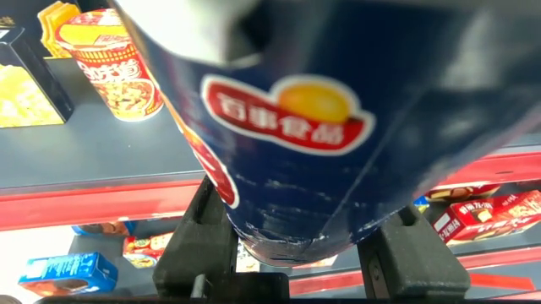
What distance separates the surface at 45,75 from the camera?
313mm

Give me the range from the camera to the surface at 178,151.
324mm

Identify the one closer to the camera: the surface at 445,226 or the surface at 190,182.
the surface at 190,182

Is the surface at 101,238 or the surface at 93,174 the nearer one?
the surface at 93,174

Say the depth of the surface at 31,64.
294mm

